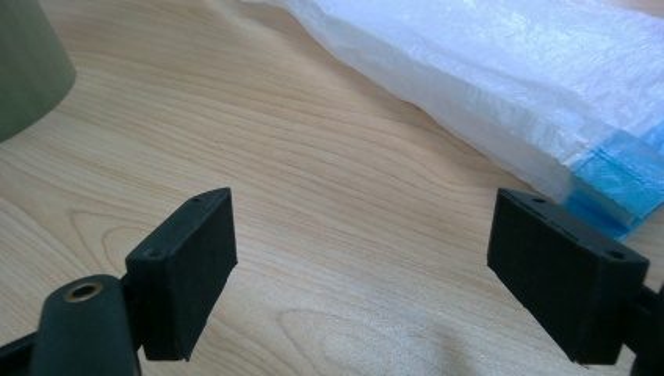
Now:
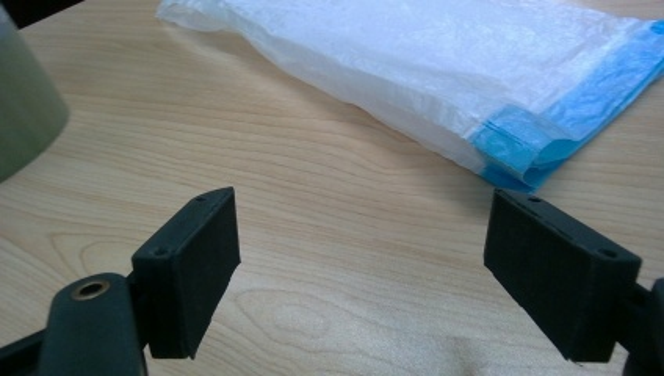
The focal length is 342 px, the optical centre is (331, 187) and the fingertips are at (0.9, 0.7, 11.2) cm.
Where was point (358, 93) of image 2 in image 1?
[425, 93]
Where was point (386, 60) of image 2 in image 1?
[462, 59]
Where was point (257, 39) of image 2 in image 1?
[308, 18]
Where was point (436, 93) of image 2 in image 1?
[529, 106]
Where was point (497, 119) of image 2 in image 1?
[609, 148]
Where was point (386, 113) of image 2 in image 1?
[456, 120]
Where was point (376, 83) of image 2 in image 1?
[453, 85]
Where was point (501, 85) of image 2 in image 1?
[585, 102]
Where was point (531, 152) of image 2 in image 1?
[657, 195]
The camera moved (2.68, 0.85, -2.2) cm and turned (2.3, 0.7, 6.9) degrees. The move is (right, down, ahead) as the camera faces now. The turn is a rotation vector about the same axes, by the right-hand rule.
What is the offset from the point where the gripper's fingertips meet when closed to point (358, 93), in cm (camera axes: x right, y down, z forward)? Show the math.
Same point in image 1: (425, 93)
Lens distortion: small
Corrected for the turn = (425, 93) rotated by (-2.3, -0.7, -6.9) degrees = (409, 98)
Parallax in x = 409 − 358 = 51 px
Pixels from centre = 409 − 331 = 78 px
Depth = (focal length × move right − pixels from centre × move ahead) / parallax = (342 × 2.68 − 78 × (-2.2)) / 51 = (916.56 − (-171.6)) / 51 = 1088.16 / 51 = 21.3 cm
Right of the camera = (x − centre x) × depth / focal length = (358 − 331) × 21.3 / 342 = 1.7 cm
Down from the camera = (y − centre y) × depth / focal length = (93 − 187) × 21.3 / 342 = -5.9 cm
From the fingertips = (right, down, depth) − fingertips = (1.7, -5.9, 21.3) − (0.9, 0.7, 11.2) = (0.8, -6.6, 10.1) cm
Would closing now pinch that exact spot? no
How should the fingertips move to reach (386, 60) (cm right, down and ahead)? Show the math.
Same point in image 1: (462, 59)
Lens distortion: small
Corrected for the turn = (462, 59) rotated by (-2.3, -0.7, -6.9) degrees = (440, 61)
Parallax in x = 440 − 386 = 54 px
Pixels from centre = 440 − 331 = 109 px
Depth = (focal length × move right − pixels from centre × move ahead) / parallax = (342 × 2.68 − 109 × (-2.2)) / 54 = (916.56 − (-239.8)) / 54 = 1156.36 / 54 = 21.4 cm
Right of the camera = (x − centre x) × depth / focal length = (386 − 331) × 21.4 / 342 = 3.4 cm
Down from the camera = (y − centre y) × depth / focal length = (60 − 187) × 21.4 / 342 = -7.9 cm
From the fingertips = (right, down, depth) − fingertips = (3.4, -7.9, 21.4) − (0.9, 0.7, 11.2) = (2.5, -8.6, 10.2) cm
Would closing now pinch that exact spot? no
